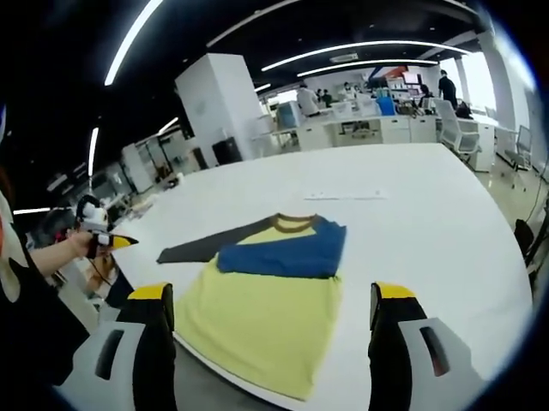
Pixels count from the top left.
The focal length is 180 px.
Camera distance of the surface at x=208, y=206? About 84.7 centimeters.
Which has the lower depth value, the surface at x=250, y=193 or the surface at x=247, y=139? The surface at x=250, y=193.
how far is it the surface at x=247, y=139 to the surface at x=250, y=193 243.4 centimeters
